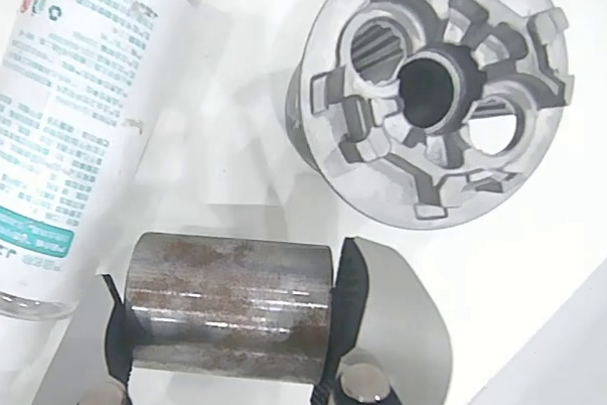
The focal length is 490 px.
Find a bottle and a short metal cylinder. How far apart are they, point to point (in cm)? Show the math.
Bottle: at (107, 7), depth ≈ 10.4 cm
Short metal cylinder: at (209, 306), depth ≈ 11.1 cm
Difference across the image ≈ 7.0 cm
Depth difference = 11.1 − 10.4 = 0.7 cm
Straight-line distance = √(difference across the image² + depth difference²) = √(7.0² + 0.7²) = 7.0 cm
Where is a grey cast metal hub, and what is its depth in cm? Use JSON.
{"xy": [438, 33], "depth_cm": 9.6}
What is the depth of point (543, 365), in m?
0.847
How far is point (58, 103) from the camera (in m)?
0.109
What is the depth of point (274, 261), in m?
0.115
